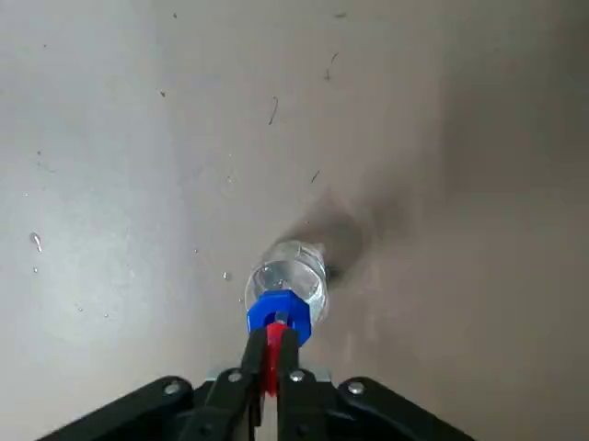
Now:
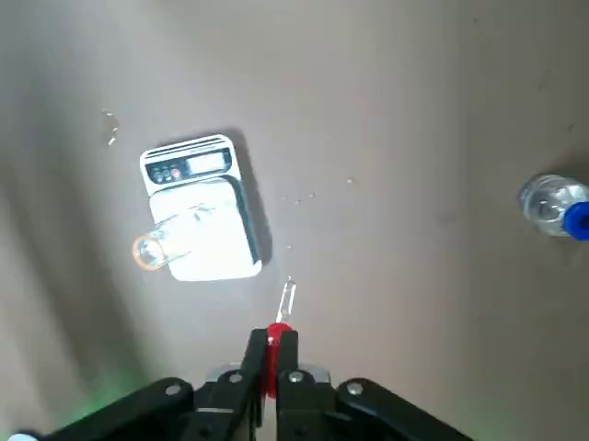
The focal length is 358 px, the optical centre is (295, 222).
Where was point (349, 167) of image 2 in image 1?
[25, 217]
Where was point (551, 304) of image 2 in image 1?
hidden
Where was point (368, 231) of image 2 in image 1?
[67, 312]
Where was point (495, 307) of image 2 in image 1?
hidden
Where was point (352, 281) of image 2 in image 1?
[55, 383]
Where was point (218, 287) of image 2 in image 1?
out of view
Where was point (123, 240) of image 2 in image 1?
out of view
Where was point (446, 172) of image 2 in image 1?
[163, 231]
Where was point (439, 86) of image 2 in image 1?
[137, 106]
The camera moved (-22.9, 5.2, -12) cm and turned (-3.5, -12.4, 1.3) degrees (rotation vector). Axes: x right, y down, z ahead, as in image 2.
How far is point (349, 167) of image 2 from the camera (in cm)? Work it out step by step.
Same point in image 1: (25, 217)
Lens distortion: small
With the camera's turn undone = (25, 217) rotated by (3.5, 12.4, -1.3) degrees = (130, 202)
Shift in x = 130 - 349 = -219 px
Pixels from centre = 130 - 295 = -165 px
Depth = (focal length * move right - pixels from centre * move ahead) / shift = (358 * (-22.9) - (-165) * (-12)) / (-219) = (-8198.2 - 1980) / (-219) = -10178.2 / (-219) = 46.5 cm
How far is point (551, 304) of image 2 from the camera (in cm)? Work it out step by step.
Same point in image 1: hidden, so can't triangulate
Estimated depth: about 45.0 cm
